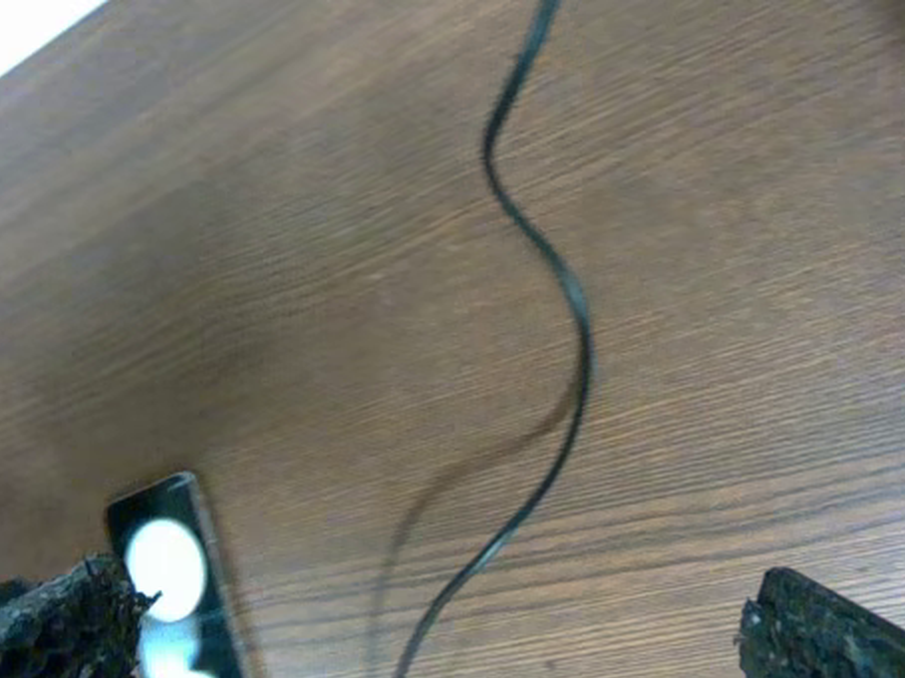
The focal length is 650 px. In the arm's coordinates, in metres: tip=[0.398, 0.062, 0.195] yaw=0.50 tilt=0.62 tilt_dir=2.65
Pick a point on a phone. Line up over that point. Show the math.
Phone: pixel (164, 541)
Where the gripper would land: (618, 474)
Gap right in the image ≈ -0.248 m
Gap up in the image ≈ -0.048 m
Image right, in the arm's axes = (cos(yaw), sin(yaw)) = (cos(0.50), sin(0.50)) = (0.878, 0.479)
Image up, in the arm's axes = (-sin(yaw), cos(yaw)) = (-0.479, 0.878)
Move = gap right * image right + gap up * image up = -0.248 * (0.878, 0.479) + (-0.048) * (-0.479, 0.878) = (-0.195, -0.161) m
New position = tip + move = (0.398, 0.062) + (-0.195, -0.161) = (0.203, -0.099) m
Length of the move = sqrt((-0.195)^2 + (-0.161)^2) = 0.253 m
Lined up to begin with (within 0.02 m)? 0.253 >= 0.02, so no
